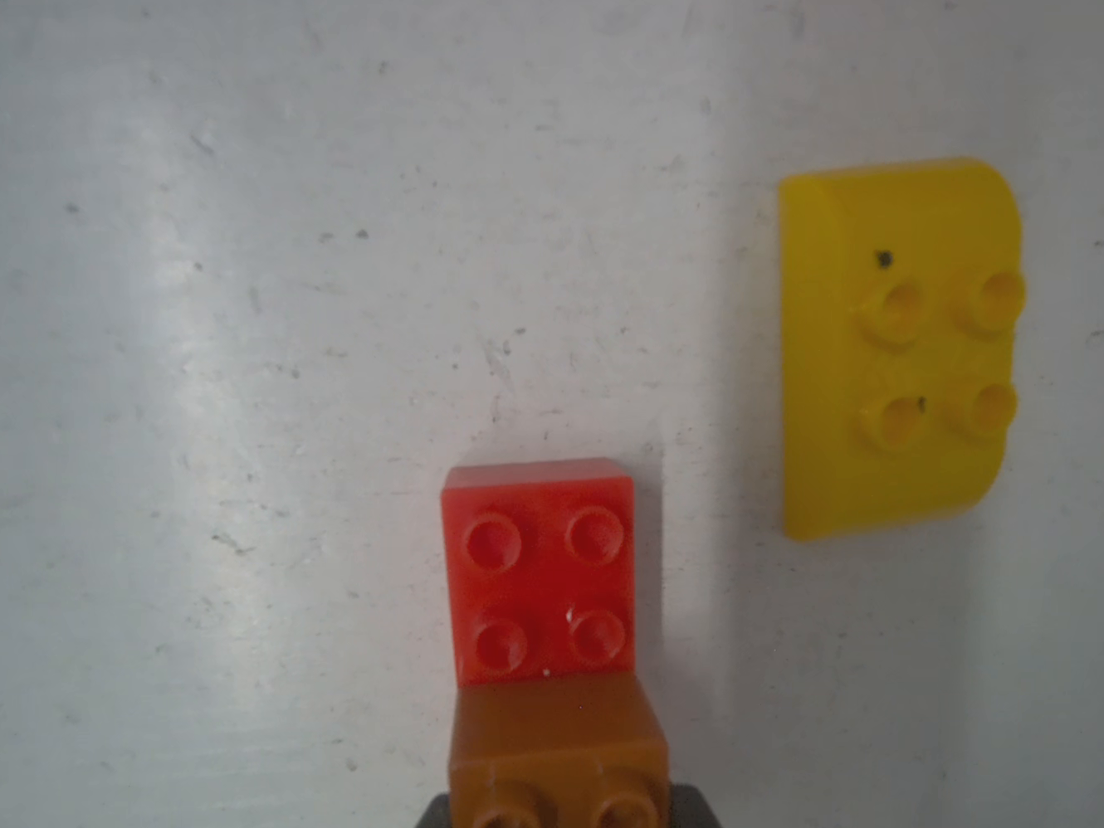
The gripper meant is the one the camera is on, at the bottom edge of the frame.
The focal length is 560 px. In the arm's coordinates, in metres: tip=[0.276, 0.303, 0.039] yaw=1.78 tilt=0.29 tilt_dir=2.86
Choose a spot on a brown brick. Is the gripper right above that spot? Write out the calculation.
Brown brick: pixel (554, 756)
Spot straight below the gripper: (541, 815)
Gap right in the image: about 0.000 m
Gap up in the image: about 0.019 m
Image right, in the arm's axes = (cos(yaw), sin(yaw)) = (cos(1.78), sin(1.78)) = (-0.208, 0.978)
Image up, in the arm's axes = (-sin(yaw), cos(yaw)) = (-0.978, -0.208)
Move = gap right * image right + gap up * image up = 0.000 * (-0.208, 0.978) + 0.019 * (-0.978, -0.208) = (-0.019, -0.004) m
New position = tip + move = (0.276, 0.303) + (-0.019, -0.004) = (0.257, 0.299) m
Distance to move = sqrt((-0.019)^2 + (-0.004)^2) = 0.019 m
Lined up (within 0.02 m)? 0.019 < 0.02, so yes
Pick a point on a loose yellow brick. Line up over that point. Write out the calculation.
Loose yellow brick: pixel (899, 349)
Spot straight below the gripper: (541, 815)
Gap right in the image: about 0.058 m
Gap up in the image: about 0.072 m
Image right, in the arm's axes = (cos(yaw), sin(yaw)) = (cos(1.78), sin(1.78)) = (-0.208, 0.978)
Image up, in the arm's axes = (-sin(yaw), cos(yaw)) = (-0.978, -0.208)
Move = gap right * image right + gap up * image up = 0.058 * (-0.208, 0.978) + 0.072 * (-0.978, -0.208) = (-0.082, 0.042) m
New position = tip + move = (0.276, 0.303) + (-0.082, 0.042) = (0.194, 0.345) m
Distance to move = sqrt((-0.082)^2 + 0.042^2) = 0.092 m
Already lined up (within 0.02 m)? 0.092 >= 0.02, so no
